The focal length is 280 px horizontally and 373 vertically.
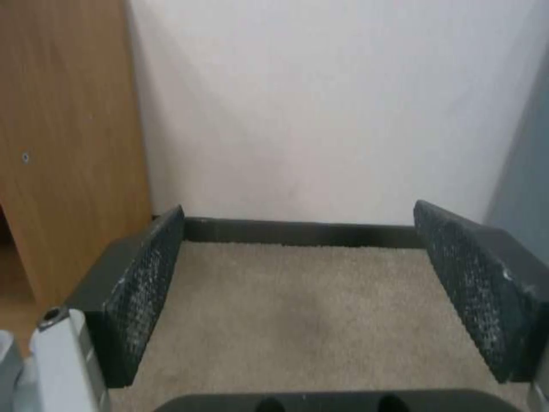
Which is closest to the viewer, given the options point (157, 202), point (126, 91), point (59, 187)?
point (59, 187)

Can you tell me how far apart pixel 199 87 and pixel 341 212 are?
1.343ft

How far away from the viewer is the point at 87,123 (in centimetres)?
42.1

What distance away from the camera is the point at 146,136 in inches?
24.39

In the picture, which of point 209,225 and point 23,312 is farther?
point 209,225

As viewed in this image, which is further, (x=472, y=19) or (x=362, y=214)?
(x=362, y=214)

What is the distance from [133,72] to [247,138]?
0.252 m

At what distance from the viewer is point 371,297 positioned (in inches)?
24.94

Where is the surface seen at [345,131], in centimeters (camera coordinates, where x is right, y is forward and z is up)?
(16.3, 63.6, 12.8)

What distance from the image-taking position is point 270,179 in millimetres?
674

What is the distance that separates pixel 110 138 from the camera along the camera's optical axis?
0.486 metres

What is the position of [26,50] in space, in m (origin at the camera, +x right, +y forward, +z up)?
(-0.281, 0.313, 0.132)

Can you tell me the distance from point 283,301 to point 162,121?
400mm

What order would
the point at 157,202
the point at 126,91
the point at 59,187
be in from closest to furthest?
the point at 59,187
the point at 126,91
the point at 157,202

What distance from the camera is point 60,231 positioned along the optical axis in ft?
1.242

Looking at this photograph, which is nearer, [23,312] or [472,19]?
[23,312]

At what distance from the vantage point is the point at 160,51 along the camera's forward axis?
557mm

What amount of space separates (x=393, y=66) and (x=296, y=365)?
49.9 centimetres

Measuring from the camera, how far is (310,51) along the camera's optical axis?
57.0cm

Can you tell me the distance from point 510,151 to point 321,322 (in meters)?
0.557

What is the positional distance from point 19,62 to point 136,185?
11.84 inches

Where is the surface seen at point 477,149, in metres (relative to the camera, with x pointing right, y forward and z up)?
(0.496, 0.669, 0.102)

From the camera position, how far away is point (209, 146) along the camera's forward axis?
2.087 feet
